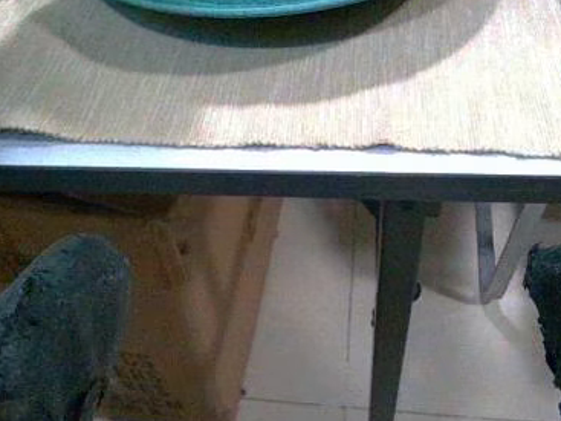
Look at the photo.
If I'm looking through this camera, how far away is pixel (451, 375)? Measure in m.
0.874 metres
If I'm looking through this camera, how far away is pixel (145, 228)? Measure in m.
0.499 metres
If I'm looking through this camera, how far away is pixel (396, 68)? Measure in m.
0.263 metres
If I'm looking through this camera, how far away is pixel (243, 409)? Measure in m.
0.870 metres
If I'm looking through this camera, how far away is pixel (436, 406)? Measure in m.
0.854 metres
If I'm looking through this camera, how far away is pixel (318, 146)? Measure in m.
0.237 metres
